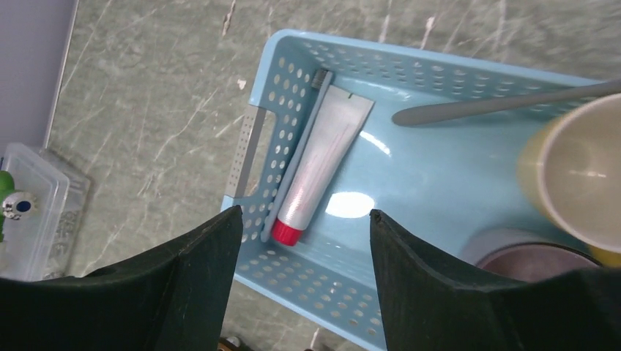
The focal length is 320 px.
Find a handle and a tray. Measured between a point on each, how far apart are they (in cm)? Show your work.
Handle: at (428, 113), depth ~ 26.1 cm
Tray: at (430, 173), depth ~ 28.7 cm
Difference in the image plane ~ 5.1 cm
Depth difference = 28.7 - 26.1 = 2.6 cm
Straight-line distance = sqrt(difference in the image plane**2 + depth difference**2) = sqrt(5.1**2 + 2.6**2) = 5.7 cm
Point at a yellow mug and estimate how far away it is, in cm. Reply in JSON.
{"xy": [570, 160], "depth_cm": 24.5}
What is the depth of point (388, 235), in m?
0.106
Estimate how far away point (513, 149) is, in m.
0.262
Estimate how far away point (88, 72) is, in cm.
46.4
